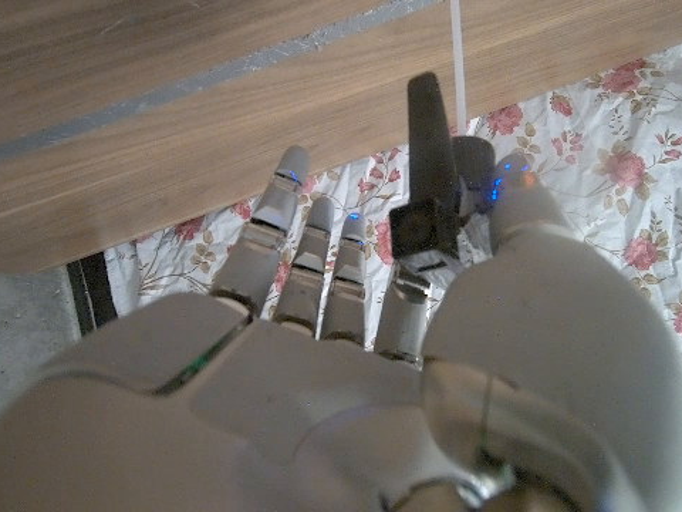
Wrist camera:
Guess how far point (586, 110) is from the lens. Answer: about 19.5 in
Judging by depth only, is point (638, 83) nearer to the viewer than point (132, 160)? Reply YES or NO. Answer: NO
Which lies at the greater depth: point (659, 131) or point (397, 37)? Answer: point (659, 131)
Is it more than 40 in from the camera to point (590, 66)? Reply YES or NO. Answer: NO
